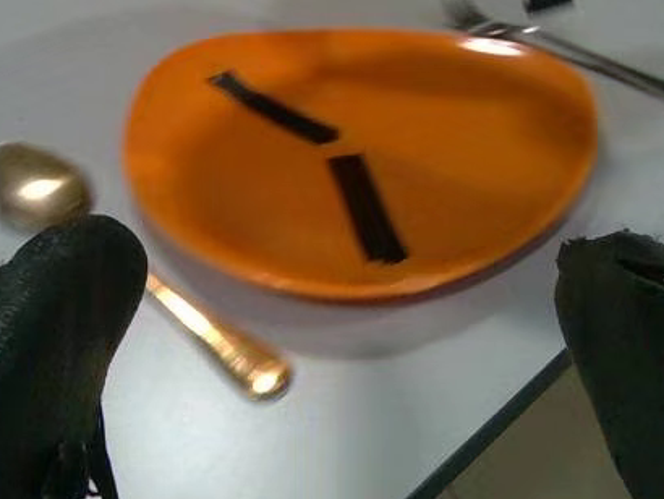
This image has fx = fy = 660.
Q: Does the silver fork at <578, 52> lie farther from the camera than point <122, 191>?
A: yes
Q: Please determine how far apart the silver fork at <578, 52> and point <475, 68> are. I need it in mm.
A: about 72 millimeters
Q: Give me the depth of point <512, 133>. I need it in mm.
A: about 320 millimeters
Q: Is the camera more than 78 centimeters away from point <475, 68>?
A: no
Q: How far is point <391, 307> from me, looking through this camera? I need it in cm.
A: about 24.8 centimeters
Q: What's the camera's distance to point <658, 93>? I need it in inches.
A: about 13.9 inches
